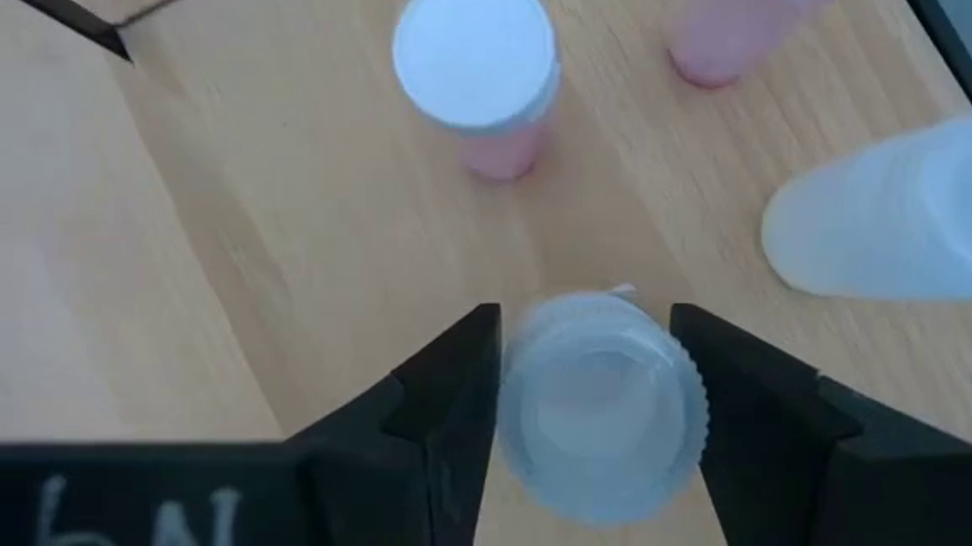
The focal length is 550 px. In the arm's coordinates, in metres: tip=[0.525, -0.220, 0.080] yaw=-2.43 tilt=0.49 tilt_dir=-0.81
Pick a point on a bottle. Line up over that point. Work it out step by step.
Bottle: at (934, 218)
Where the gripper would land: (588, 329)
Error right in the picture ~ 0.056 m
Error up in the picture ~ 0.019 m
Picture right, in the arm's axes = (cos(yaw), sin(yaw)) = (cos(-2.43), sin(-2.43)) = (-0.757, -0.653)
Picture up, in the arm's axes = (-sin(yaw), cos(yaw)) = (0.653, -0.757)
Move = error right * picture right + error up * picture up = 0.056 * (-0.757, -0.653) + 0.019 * (0.653, -0.757) = (-0.030, -0.051) m
Target = tip + move = (0.525, -0.220) + (-0.030, -0.051) = (0.495, -0.271) m
Length of the move = sqrt((-0.030)**2 + (-0.051)**2) = 0.059 m
Lined up already (within 0.02 m)? 0.059 >= 0.02, so no
